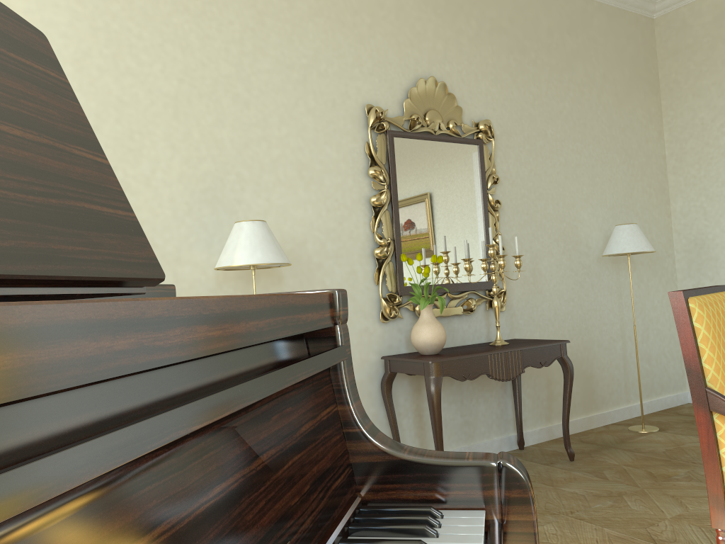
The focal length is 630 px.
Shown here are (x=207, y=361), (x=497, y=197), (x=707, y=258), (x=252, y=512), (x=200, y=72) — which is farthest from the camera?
(x=707, y=258)

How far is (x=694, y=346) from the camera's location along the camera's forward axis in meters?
2.07

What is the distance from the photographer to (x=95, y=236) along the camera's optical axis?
483 mm

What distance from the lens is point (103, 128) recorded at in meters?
3.08

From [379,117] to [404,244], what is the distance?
818 millimetres

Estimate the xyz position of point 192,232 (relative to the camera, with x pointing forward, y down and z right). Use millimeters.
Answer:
(3287, -206, -891)

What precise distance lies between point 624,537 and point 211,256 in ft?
7.85

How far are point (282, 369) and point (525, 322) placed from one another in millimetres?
4152

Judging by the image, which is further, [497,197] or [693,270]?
[693,270]

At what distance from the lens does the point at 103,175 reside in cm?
55

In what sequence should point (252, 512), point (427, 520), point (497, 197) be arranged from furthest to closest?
point (497, 197), point (427, 520), point (252, 512)

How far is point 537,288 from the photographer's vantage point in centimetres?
467

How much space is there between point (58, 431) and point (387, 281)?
3517mm

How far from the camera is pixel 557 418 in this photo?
15.4 feet

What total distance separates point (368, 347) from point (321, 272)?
0.55 metres

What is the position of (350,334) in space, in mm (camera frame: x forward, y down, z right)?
(3764, 376, -70)

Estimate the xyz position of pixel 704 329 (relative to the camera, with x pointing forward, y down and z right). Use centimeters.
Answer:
(210, 19, 114)

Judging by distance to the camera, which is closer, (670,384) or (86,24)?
(86,24)

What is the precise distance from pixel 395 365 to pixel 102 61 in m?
2.25

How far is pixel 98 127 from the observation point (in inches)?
121

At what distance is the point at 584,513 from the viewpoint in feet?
10.2

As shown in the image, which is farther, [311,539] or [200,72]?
[200,72]

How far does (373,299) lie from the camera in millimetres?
3871
